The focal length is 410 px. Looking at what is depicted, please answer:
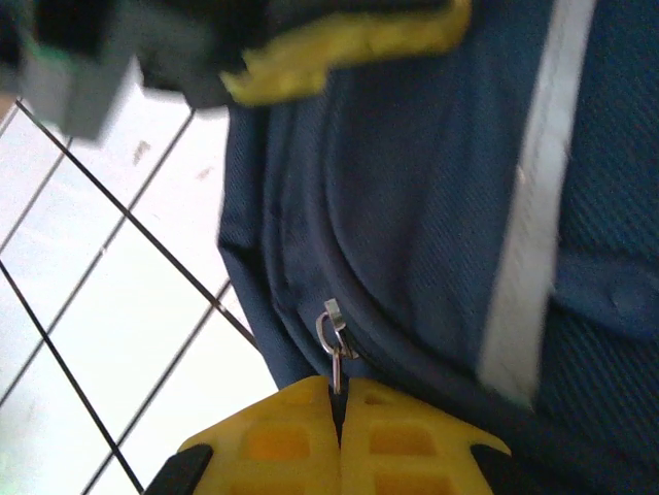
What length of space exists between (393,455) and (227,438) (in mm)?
28

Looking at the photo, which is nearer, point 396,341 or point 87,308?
point 396,341

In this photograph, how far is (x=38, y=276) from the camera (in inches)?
11.35

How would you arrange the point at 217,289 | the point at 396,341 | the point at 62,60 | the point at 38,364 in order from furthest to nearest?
the point at 38,364
the point at 217,289
the point at 396,341
the point at 62,60

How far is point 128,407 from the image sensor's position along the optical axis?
0.744ft

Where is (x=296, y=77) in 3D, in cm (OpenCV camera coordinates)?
(-0.7, -3.9, 9.1)

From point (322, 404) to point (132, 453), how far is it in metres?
0.194

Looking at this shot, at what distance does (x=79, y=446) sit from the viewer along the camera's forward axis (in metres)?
0.235

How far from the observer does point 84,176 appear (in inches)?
11.57

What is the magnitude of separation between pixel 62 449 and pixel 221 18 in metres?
0.276

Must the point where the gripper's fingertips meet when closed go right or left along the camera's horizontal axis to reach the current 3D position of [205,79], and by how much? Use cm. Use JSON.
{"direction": "left", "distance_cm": 2.7}

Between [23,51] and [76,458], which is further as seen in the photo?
[76,458]

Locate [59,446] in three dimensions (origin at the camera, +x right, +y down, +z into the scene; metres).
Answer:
(-0.162, 0.116, 0.242)

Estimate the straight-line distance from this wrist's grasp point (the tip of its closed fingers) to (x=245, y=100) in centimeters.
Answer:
7.3

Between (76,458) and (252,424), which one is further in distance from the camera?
(76,458)

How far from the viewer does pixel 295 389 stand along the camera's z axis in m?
0.084

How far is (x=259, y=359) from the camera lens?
20.0cm

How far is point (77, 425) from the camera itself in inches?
9.42

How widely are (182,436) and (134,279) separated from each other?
0.098 metres

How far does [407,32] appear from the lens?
3.52 inches

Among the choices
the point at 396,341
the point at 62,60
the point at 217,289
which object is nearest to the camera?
the point at 62,60

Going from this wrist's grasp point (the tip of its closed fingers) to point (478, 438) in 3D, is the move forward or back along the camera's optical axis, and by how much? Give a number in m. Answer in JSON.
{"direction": "back", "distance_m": 0.029}

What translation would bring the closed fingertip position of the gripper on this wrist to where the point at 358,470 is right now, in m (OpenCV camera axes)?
(0.002, -0.004, -0.036)

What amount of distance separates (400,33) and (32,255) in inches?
12.56

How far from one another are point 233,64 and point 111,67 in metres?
0.020

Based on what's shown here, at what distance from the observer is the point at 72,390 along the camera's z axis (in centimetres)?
24.8

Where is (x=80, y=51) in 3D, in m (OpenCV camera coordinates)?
(-0.039, -0.031, 0.063)
